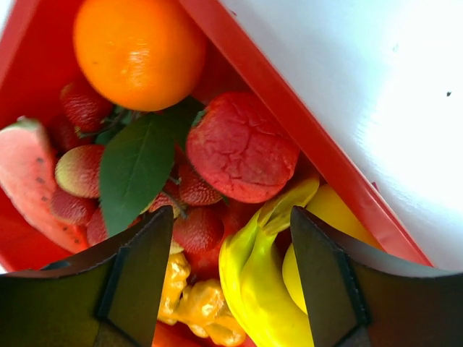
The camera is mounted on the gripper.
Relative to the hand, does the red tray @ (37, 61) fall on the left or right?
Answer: left
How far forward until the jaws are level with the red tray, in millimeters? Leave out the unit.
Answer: 86
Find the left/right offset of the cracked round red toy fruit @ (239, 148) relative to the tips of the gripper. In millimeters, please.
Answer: 4 right
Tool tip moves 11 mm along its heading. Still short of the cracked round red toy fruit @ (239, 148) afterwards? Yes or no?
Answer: yes
